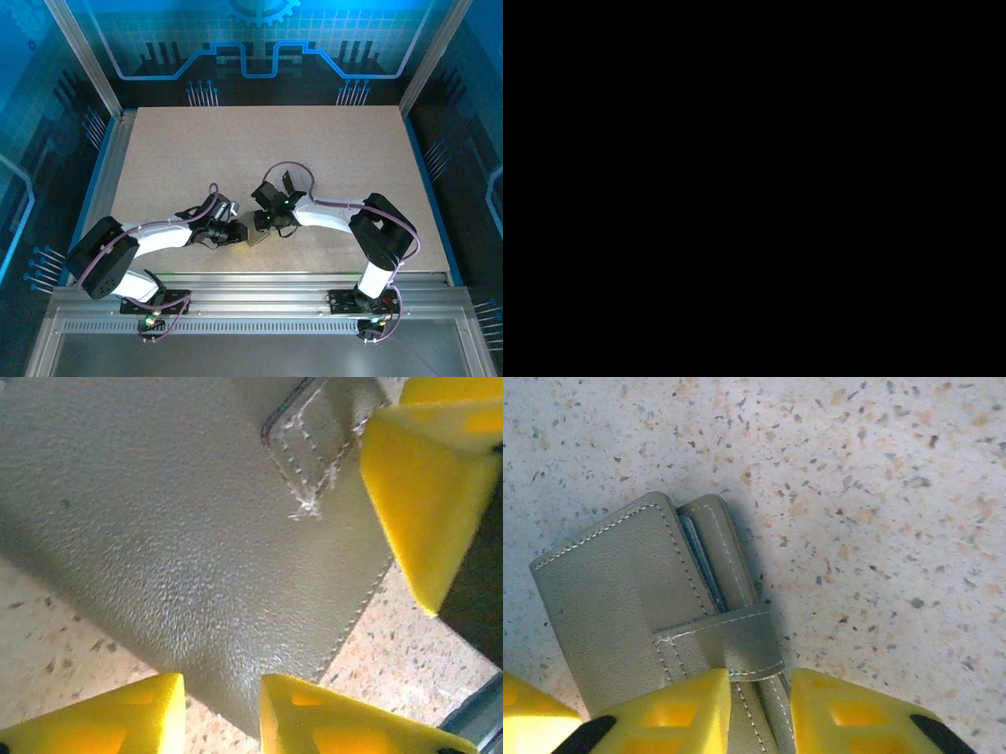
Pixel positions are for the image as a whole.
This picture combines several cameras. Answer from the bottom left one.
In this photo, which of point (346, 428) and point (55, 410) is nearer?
point (55, 410)

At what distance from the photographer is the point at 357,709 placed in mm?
76

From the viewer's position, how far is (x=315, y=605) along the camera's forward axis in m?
0.140

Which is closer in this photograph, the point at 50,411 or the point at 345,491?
the point at 50,411

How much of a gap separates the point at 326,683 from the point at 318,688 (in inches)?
3.11

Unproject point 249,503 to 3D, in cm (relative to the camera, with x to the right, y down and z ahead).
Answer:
(-0.1, -1.5, 11.1)

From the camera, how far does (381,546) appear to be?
0.503 feet

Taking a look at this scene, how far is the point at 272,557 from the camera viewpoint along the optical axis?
0.401 ft

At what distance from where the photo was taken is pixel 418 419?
8.7 centimetres

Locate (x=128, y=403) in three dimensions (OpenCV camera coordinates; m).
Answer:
(-0.023, -0.031, 0.084)

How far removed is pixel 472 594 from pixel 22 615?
0.081m

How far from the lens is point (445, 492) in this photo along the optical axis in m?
0.077

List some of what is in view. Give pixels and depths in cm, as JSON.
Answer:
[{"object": "card holder", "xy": [156, 479], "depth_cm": 9.3}, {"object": "strap", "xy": [318, 437], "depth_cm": 11.8}]

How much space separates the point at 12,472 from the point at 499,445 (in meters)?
0.077

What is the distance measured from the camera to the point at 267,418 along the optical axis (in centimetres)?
10.7

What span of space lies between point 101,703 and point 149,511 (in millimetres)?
39

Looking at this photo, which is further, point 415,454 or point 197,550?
point 197,550

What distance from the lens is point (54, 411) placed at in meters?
0.076
